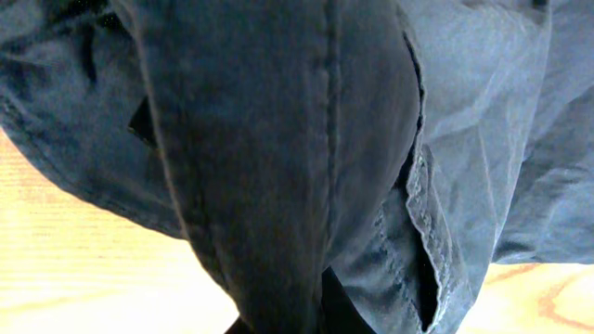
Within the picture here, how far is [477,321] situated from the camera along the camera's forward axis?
0.860 ft

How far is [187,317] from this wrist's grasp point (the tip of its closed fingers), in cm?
20.4

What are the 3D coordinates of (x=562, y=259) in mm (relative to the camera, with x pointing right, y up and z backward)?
(222, -77, -250)

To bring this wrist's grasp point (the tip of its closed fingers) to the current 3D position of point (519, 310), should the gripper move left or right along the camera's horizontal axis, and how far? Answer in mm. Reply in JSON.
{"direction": "right", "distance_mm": 195}

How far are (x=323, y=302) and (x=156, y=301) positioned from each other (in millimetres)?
236

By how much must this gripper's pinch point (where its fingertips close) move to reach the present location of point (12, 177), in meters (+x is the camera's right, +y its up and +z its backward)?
(-0.219, 0.026, -0.134)

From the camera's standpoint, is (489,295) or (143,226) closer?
(143,226)

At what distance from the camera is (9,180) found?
0.753 feet

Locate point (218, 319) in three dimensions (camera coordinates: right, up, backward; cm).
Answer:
(-6.8, -12.9, -25.3)

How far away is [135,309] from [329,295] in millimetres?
248

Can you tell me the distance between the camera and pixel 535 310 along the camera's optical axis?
10.36 inches

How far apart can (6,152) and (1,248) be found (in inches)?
3.04

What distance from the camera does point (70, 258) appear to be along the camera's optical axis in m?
0.240

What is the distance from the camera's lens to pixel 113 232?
0.784 ft

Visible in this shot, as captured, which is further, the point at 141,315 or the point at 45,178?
the point at 141,315

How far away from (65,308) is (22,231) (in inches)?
2.81

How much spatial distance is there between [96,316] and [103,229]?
3.01 inches

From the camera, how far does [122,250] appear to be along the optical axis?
0.241 meters

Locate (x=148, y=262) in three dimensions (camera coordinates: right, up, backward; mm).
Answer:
(-123, -77, -244)

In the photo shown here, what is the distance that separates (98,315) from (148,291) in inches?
1.84

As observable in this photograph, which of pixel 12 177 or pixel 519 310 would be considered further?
pixel 519 310

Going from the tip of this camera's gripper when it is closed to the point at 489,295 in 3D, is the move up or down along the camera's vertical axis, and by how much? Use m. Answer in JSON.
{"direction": "down", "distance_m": 0.078}

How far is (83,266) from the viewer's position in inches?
9.52

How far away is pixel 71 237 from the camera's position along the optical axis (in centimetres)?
23.8

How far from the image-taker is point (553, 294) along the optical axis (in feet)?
0.859
